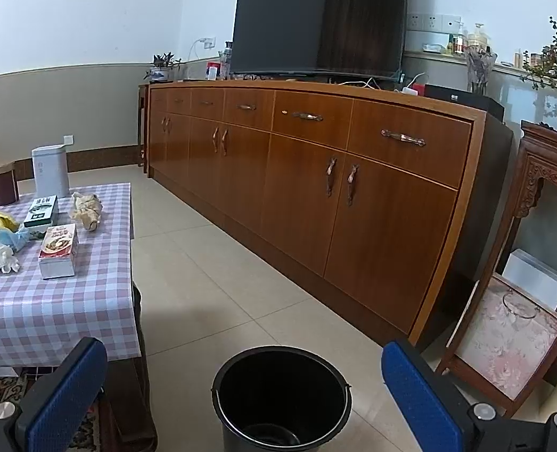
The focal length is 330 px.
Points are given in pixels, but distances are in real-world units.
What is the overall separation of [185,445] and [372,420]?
18.44 inches

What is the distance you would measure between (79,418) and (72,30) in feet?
10.147

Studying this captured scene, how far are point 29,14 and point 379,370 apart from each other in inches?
131.21

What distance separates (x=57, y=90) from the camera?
2.135 meters

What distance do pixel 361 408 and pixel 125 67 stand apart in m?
2.983

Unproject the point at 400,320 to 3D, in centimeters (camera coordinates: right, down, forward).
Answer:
(37.3, 27.8, 90.7)

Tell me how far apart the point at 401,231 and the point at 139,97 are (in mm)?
2617

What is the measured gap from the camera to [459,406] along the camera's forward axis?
2.71 inches

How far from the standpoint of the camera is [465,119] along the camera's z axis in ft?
2.198

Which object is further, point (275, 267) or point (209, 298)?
point (275, 267)

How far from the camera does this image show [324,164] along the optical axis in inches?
41.73

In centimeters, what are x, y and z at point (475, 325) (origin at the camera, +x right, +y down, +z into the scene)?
(55.8, 26.3, 76.2)

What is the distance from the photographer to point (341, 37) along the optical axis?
119.4 cm

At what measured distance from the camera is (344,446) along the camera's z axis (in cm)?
63.0

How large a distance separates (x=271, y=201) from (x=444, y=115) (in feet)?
2.514

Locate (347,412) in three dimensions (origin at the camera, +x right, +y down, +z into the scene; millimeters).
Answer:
(123, 307, 474)

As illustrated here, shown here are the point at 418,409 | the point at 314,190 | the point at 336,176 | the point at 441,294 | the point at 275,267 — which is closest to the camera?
the point at 418,409

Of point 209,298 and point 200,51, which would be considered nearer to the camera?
point 209,298

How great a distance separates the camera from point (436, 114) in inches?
28.71

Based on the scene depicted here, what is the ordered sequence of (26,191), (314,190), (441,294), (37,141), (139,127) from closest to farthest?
(441,294) < (314,190) < (26,191) < (37,141) < (139,127)

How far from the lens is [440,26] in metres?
1.000

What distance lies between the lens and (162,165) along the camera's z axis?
87.60 inches

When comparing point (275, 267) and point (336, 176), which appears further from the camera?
point (275, 267)
